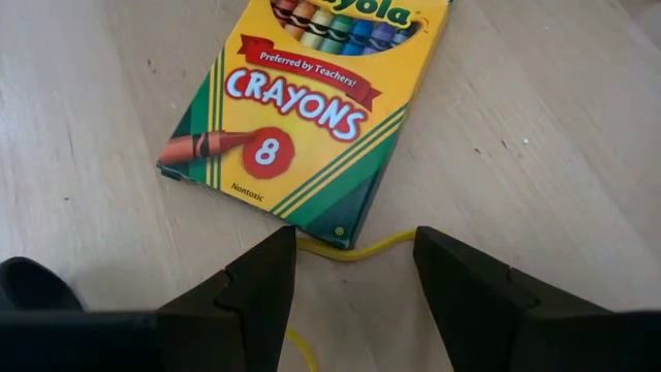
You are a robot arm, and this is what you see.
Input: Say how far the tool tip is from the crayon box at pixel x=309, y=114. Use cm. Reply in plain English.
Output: Distance from the fingertips to the crayon box at pixel x=309, y=114: 4.5 cm.
